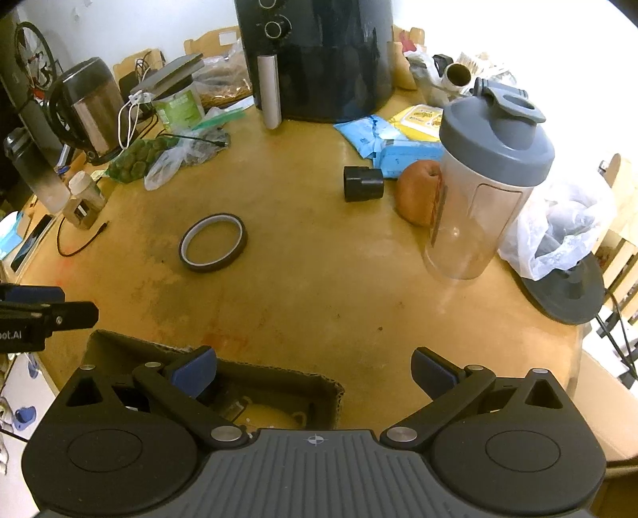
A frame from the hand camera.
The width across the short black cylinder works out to 1.9 inches.
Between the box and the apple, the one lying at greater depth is the apple.
